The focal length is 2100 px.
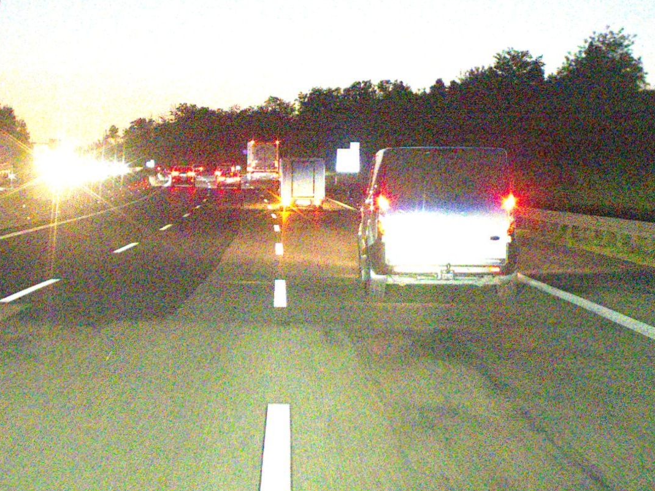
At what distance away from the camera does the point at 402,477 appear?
36.3 ft

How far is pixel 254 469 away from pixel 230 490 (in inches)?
26.2

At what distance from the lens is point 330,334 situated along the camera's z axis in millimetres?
20745

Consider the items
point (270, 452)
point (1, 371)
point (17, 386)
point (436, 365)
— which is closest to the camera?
point (270, 452)

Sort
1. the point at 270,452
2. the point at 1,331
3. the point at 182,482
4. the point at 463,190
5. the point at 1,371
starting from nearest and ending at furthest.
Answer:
the point at 182,482
the point at 270,452
the point at 1,371
the point at 1,331
the point at 463,190

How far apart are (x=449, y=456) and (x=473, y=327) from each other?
33.8 feet

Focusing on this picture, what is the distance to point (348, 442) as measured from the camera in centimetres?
1253

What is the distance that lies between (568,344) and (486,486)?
9392 mm

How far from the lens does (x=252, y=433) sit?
1284 centimetres

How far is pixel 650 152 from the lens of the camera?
7324cm

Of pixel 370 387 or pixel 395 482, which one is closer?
pixel 395 482

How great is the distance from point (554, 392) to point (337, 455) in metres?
4.00

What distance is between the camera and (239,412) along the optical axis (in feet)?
46.4

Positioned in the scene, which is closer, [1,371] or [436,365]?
[1,371]

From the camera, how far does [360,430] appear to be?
13080 millimetres

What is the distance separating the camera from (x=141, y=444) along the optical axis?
12297mm

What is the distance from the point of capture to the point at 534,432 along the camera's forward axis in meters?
13.1

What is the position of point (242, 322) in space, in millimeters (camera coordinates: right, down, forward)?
(-914, 821, 22605)

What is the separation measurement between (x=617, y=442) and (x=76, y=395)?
425 centimetres

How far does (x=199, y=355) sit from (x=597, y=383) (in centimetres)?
388

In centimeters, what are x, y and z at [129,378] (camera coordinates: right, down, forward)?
(-154, 103, 1636)

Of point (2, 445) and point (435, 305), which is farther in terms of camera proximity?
point (435, 305)

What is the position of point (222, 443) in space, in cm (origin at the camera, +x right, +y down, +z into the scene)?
(-62, 116, 1237)
